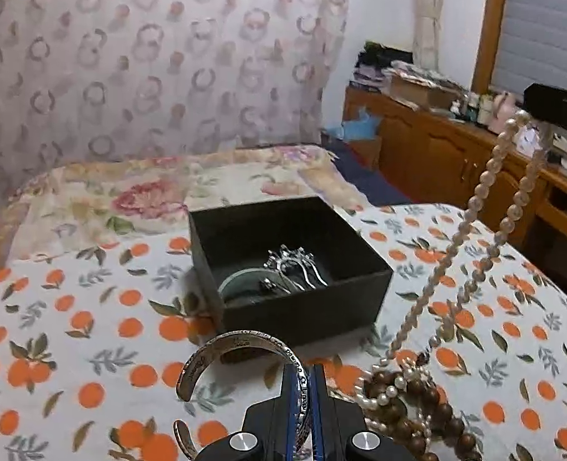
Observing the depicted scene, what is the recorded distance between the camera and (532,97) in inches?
4.69

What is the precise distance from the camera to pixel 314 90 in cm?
213.9

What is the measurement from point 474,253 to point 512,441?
10.27 inches

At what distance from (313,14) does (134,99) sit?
1.190 meters

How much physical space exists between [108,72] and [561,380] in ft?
7.101

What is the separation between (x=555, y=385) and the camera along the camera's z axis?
21.1cm

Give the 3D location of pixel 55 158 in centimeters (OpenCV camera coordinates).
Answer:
(-136.7, -49.2, 171.0)

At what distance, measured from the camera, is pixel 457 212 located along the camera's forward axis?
19.24 inches

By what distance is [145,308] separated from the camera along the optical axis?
0.266 meters

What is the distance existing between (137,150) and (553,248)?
7.786 ft

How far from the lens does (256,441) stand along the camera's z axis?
7.2 centimetres

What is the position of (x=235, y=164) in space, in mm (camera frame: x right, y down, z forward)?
(-191, -269, 1353)

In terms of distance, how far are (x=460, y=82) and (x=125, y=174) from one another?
1916mm

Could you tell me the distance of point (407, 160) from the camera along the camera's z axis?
5.923ft

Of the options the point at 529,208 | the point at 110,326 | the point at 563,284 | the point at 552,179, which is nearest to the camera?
the point at 110,326

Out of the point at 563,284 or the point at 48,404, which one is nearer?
the point at 48,404

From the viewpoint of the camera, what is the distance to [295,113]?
85.80 inches

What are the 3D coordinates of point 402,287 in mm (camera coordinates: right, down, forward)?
(115, 53, 314)

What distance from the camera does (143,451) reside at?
16.1 centimetres

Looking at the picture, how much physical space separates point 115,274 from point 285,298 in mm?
188

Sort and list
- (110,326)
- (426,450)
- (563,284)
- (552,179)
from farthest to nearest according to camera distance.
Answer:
(563,284) → (552,179) → (110,326) → (426,450)

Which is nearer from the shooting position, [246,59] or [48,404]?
[48,404]

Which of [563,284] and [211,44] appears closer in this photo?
[563,284]
